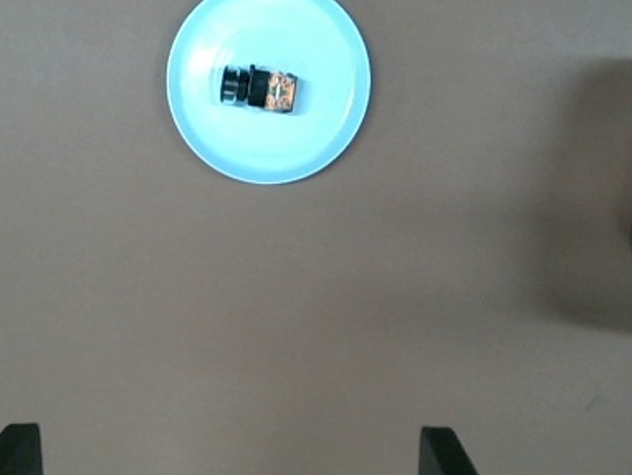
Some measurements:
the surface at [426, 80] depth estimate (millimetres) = 599
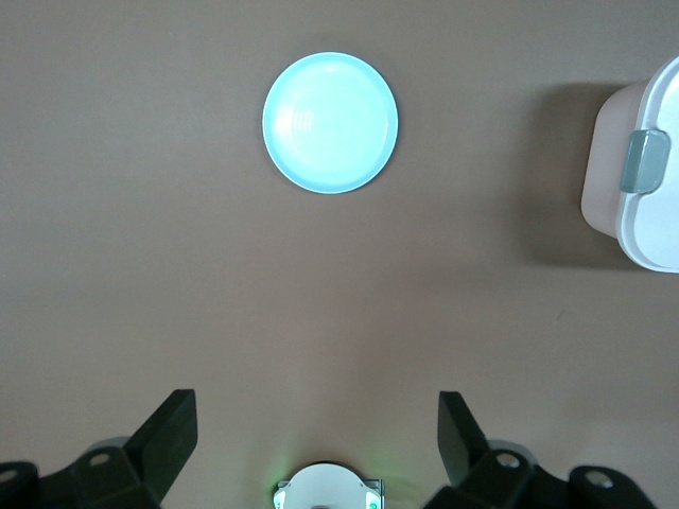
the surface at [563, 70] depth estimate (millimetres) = 548
